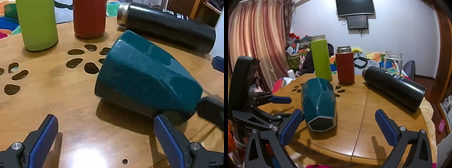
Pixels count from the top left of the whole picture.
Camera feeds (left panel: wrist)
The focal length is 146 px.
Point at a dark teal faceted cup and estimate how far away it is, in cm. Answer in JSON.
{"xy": [144, 79], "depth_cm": 11.2}
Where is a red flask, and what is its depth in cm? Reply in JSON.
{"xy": [89, 3], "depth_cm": 21.5}
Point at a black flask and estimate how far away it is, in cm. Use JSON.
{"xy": [165, 27], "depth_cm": 25.5}
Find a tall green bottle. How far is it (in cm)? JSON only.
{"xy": [34, 3], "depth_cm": 17.4}
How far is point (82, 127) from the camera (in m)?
0.14
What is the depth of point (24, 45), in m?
0.23
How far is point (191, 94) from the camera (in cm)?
10.8
